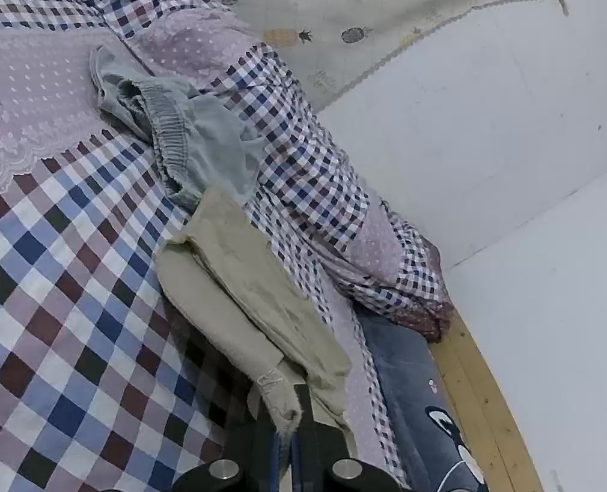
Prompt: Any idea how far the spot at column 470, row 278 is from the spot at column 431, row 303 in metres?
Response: 0.5 meters

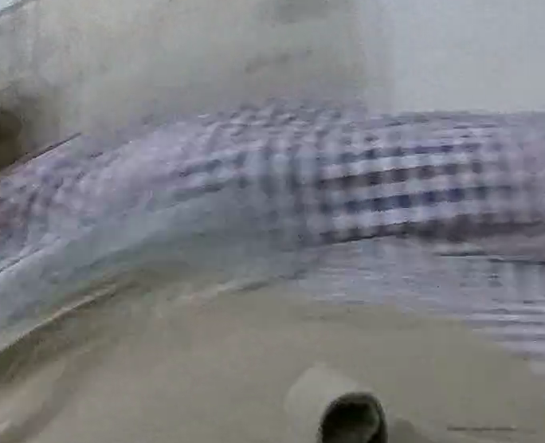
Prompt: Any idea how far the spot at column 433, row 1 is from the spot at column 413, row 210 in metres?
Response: 0.8 meters

